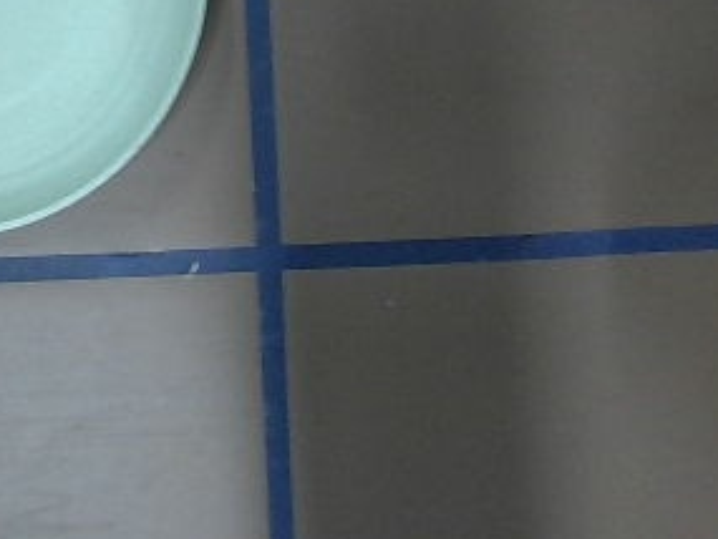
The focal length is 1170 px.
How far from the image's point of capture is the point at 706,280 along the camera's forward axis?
477mm

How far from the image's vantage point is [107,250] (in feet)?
1.480

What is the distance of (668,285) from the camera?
47.6 cm

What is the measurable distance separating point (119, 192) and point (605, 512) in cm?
23.1

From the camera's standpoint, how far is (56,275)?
450 mm

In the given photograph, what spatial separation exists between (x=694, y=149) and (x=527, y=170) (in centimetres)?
6.4

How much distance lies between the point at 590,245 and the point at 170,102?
0.570 ft

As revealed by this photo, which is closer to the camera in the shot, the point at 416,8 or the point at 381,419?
the point at 416,8

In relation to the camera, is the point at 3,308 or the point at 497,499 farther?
the point at 497,499

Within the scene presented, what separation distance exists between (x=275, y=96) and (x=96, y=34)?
73mm

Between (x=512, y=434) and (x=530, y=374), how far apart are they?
2.5 centimetres

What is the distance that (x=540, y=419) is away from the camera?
1.579 ft

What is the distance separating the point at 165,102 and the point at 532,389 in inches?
7.29

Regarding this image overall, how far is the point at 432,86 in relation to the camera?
1.483 ft

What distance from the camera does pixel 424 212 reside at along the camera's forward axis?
0.461 metres

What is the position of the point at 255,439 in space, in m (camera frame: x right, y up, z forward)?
(-0.042, -0.068, 0.472)

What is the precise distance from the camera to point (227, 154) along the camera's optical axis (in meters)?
0.449

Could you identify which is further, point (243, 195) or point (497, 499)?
point (497, 499)

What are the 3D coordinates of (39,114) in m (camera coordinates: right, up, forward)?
(-0.123, 0.059, 0.435)

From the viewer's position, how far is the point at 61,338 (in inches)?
17.95

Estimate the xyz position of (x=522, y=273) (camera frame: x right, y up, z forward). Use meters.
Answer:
(0.063, -0.001, 0.469)
